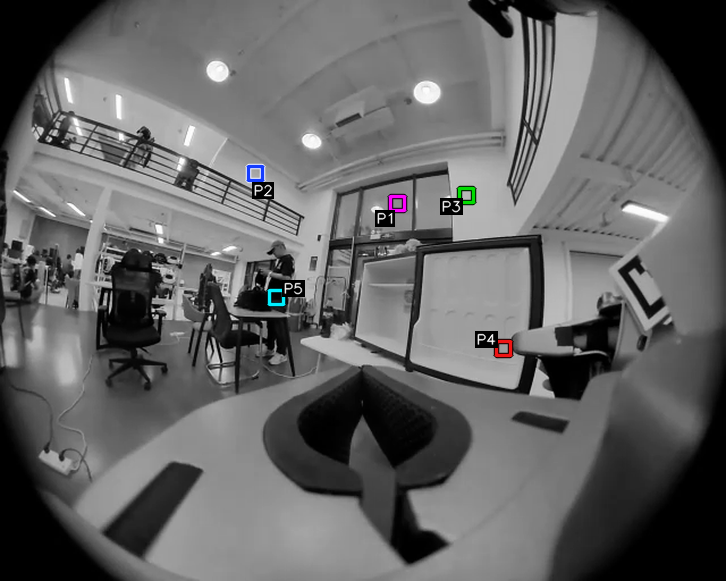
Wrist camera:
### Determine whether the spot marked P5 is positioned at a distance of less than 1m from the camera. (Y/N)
N

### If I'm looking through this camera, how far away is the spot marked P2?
4.02m

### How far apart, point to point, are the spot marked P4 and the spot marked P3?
3.93m

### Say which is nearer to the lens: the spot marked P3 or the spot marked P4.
the spot marked P4

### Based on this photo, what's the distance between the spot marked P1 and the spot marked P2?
4.19m

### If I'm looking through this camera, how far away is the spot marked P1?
4.29m

